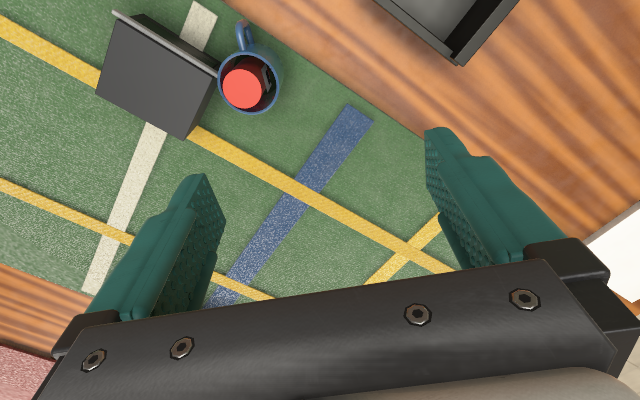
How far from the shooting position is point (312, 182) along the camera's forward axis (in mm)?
677

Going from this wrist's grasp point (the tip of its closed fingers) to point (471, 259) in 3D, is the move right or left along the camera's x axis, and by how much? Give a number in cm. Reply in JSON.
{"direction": "right", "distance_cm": 4.8}

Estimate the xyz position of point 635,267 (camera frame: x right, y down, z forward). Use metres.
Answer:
(0.729, 0.156, 0.794)

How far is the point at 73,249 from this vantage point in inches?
31.17

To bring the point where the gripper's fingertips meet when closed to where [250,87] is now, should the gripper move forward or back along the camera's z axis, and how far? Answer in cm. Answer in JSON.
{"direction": "forward", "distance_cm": 34.3}

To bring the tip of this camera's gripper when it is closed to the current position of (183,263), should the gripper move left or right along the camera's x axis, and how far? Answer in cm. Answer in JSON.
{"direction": "left", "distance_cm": 4.6}

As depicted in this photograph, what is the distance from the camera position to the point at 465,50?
47.5cm

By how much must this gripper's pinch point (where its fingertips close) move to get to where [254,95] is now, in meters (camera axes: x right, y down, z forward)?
(-0.095, -0.144, 0.350)

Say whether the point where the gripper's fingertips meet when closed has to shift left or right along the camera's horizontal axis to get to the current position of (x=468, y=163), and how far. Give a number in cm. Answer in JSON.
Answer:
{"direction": "right", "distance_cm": 4.9}

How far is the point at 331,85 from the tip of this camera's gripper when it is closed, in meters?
0.465

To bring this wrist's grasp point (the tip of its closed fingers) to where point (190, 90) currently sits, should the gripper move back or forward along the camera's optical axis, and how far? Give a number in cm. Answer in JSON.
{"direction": "forward", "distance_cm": 35.5}

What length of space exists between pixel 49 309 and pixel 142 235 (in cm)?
110.2

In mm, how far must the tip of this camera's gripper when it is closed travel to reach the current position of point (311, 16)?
477

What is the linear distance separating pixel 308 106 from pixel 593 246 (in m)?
0.699

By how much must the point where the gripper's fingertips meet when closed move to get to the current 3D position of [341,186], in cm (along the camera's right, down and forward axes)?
(4.4, -1.8, 53.5)

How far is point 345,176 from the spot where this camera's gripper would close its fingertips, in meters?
0.526

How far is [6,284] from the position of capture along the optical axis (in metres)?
0.886

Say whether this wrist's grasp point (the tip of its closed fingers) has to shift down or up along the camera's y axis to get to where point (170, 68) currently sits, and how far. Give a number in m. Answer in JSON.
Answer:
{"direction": "up", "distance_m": 0.179}

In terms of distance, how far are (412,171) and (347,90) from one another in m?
0.204

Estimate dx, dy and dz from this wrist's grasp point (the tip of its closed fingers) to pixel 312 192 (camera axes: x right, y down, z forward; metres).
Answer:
(-0.014, -0.006, 0.535)
